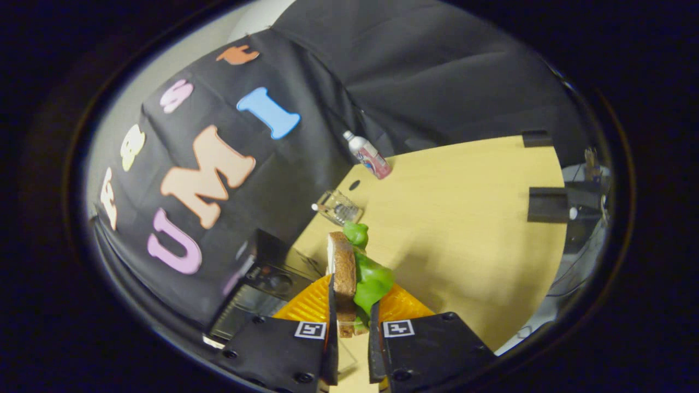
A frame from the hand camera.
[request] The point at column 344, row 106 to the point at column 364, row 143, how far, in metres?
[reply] 0.522 metres
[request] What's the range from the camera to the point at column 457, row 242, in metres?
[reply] 0.239 metres
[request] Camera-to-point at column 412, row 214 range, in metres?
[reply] 0.356 metres
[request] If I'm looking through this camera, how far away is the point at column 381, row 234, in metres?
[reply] 0.375 metres
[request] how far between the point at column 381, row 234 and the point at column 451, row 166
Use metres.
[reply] 0.242 metres
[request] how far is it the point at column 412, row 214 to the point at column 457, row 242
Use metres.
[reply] 0.131 metres
